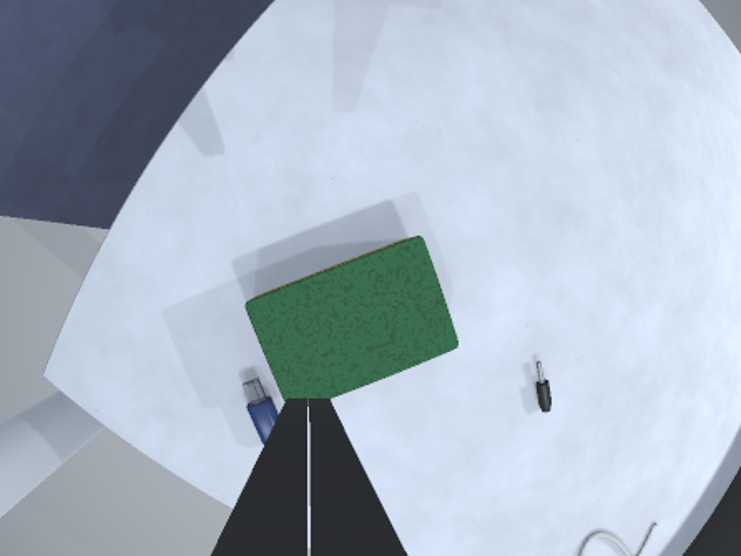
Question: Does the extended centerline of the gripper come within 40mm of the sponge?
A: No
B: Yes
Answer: B

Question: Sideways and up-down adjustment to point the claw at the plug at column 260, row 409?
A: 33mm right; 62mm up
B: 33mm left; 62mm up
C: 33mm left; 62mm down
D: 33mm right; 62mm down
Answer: C

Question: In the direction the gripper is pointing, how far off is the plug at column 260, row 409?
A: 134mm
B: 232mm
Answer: A

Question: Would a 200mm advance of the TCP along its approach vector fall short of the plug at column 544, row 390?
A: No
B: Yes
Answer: A

